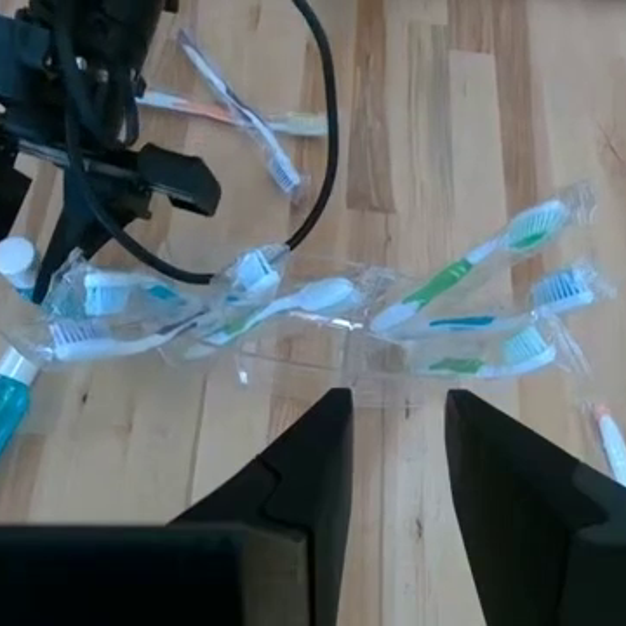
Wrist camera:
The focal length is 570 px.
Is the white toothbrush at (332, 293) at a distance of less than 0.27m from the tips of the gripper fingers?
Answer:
Yep
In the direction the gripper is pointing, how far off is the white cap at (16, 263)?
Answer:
About 19.2cm, forward only.
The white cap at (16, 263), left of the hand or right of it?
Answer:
Left.
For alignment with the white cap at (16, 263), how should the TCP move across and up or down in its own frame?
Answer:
You'd move 18.6cm to the left and 2.3cm down.
